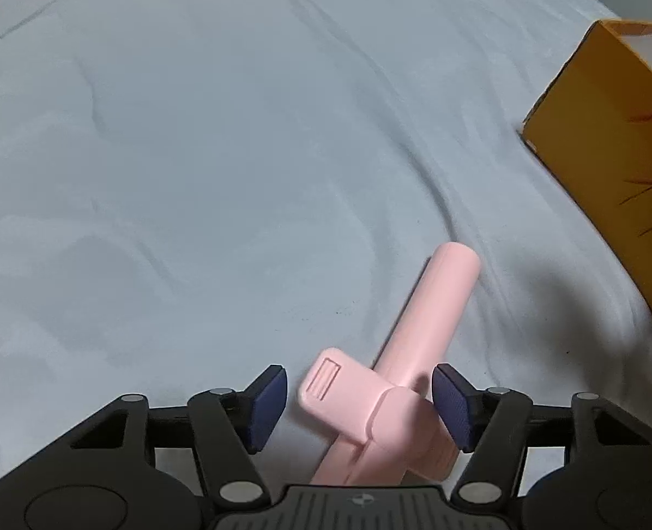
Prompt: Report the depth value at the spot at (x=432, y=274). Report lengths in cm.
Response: The spot at (x=432, y=274) sits about 18.1 cm away.

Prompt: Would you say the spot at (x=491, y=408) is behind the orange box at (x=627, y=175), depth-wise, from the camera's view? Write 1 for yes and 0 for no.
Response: 0

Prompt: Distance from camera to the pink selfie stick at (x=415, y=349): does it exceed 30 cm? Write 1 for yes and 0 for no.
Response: 0

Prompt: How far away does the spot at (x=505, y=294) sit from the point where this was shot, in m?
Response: Close to 0.200 m.

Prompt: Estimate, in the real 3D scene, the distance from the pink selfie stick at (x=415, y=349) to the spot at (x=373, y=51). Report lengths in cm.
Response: Somewhere around 24.2 cm.

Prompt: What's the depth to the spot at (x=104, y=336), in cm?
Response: Depth: 17.1 cm.

